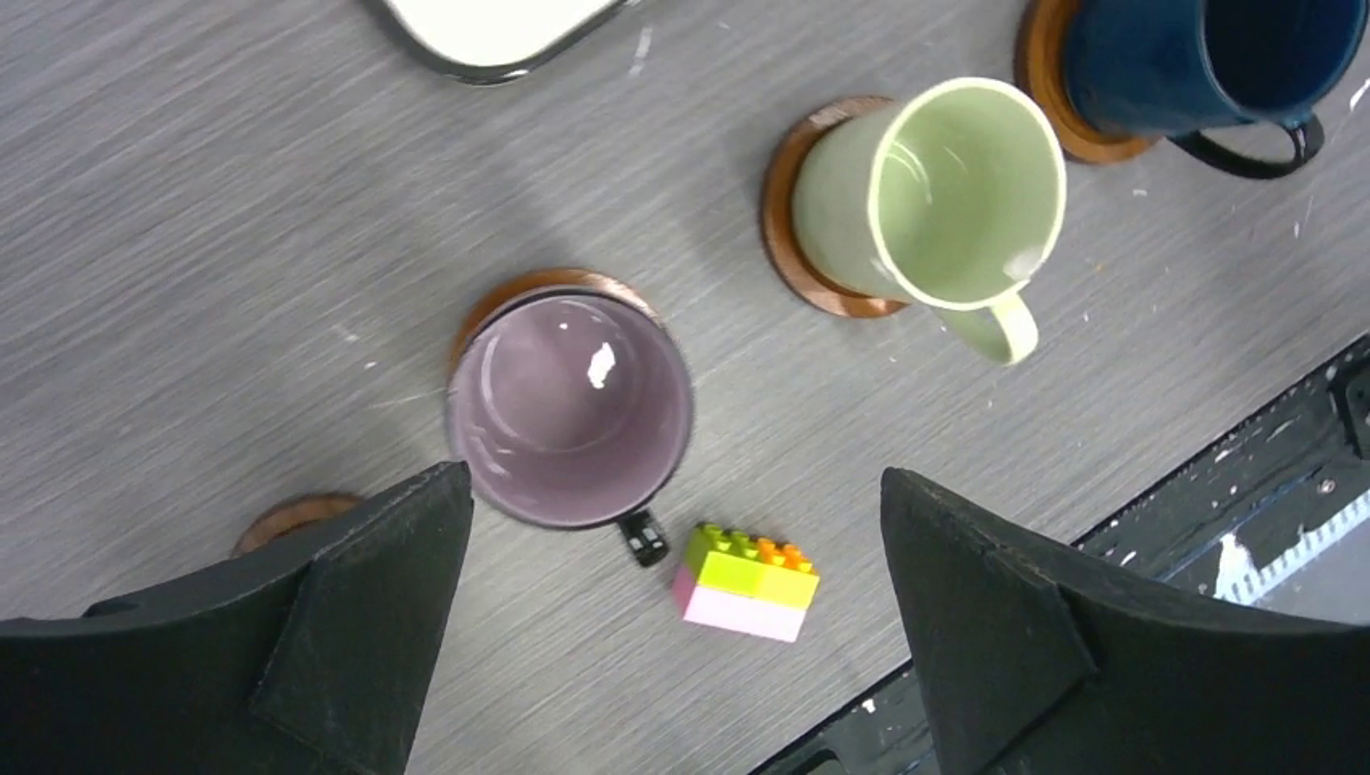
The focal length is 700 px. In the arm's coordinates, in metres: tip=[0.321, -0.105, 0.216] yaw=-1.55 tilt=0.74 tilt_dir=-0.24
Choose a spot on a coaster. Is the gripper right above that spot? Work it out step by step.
Coaster: pixel (819, 291)
Where the gripper would land: (586, 364)
Gap right in the picture ≈ 0.118 m
Gap up in the picture ≈ 0.035 m
Picture right, in the arm's axes = (cos(yaw), sin(yaw)) = (cos(-1.55), sin(-1.55)) = (0.021, -1.000)
Picture up, in the arm's axes = (-sin(yaw), cos(yaw)) = (1.000, 0.021)
Move = gap right × picture right + gap up × picture up = 0.118 × (0.021, -1.000) + 0.035 × (1.000, 0.021) = (0.037, -0.117) m
Target = tip + move = (0.321, -0.105) + (0.037, -0.117) = (0.358, -0.222) m
Distance to move = √(0.037² + (-0.117)²) = 0.123 m
Lined up (within 0.02 m)? 0.123 ≥ 0.02, so no
